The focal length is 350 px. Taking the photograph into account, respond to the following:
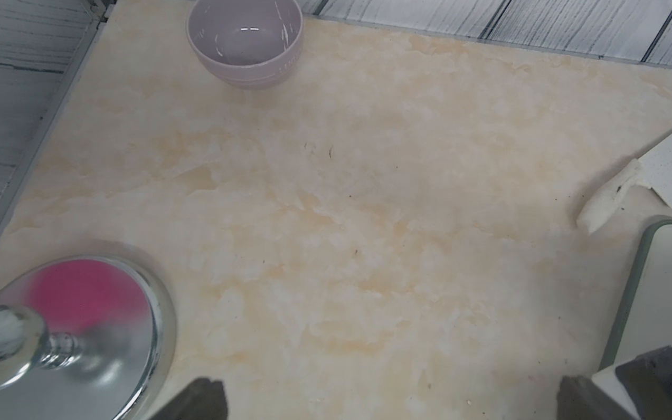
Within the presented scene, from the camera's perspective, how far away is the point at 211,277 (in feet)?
1.104

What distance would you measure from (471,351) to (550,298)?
0.095 metres

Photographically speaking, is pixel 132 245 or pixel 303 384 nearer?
pixel 303 384

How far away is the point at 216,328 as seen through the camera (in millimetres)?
323

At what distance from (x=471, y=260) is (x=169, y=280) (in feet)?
0.914

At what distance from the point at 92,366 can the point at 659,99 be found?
0.672 meters

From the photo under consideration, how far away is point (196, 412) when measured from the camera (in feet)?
0.286

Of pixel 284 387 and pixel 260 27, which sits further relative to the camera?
pixel 260 27

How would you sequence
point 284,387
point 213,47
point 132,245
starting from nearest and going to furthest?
point 284,387 → point 132,245 → point 213,47

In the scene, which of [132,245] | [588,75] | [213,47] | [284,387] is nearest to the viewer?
[284,387]

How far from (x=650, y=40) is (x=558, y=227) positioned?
34.0 centimetres

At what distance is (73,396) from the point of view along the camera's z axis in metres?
0.301

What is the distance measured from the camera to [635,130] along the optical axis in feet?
1.309

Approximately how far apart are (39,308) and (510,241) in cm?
41.6

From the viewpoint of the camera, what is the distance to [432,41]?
1.422 feet

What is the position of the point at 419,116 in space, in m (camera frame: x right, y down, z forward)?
(0.099, -0.102, 0.396)

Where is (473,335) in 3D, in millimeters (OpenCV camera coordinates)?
(126, 105, 320)

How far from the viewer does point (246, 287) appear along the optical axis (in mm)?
334

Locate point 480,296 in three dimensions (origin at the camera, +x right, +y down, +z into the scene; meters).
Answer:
(0.139, 0.076, 0.331)

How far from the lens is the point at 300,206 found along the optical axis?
35.8 centimetres

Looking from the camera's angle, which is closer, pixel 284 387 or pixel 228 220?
pixel 284 387

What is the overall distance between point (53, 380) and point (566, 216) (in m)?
0.476

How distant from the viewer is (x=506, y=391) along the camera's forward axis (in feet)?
1.000
